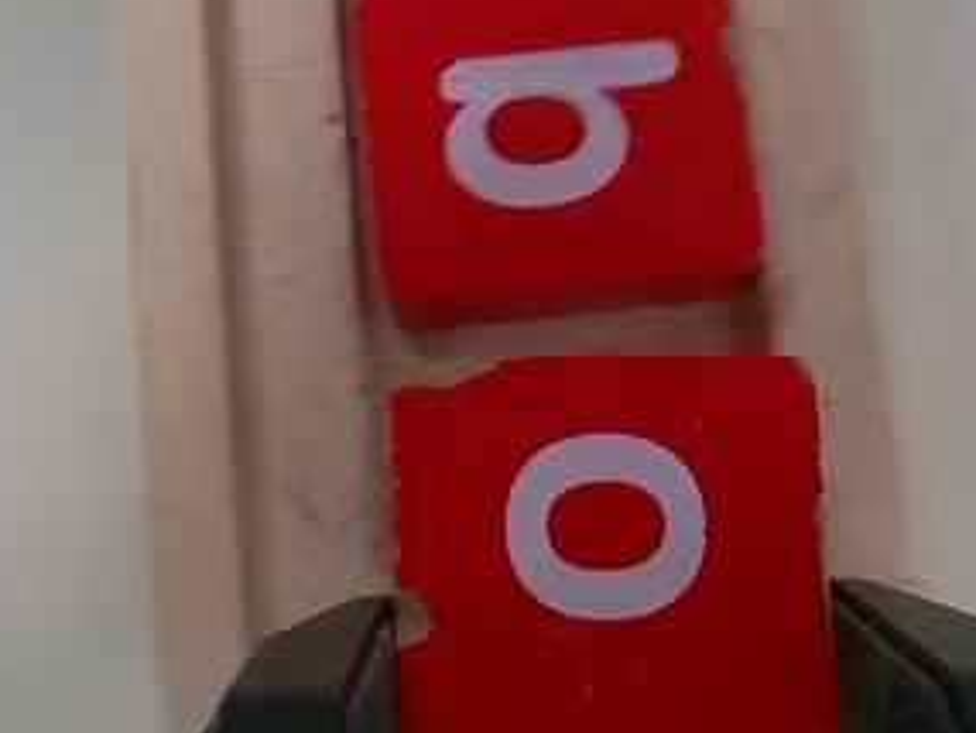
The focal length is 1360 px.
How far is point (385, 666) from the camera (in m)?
0.092
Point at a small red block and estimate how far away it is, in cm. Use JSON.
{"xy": [607, 518], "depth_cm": 9.7}
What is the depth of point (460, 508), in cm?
9.8
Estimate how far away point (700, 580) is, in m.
0.096
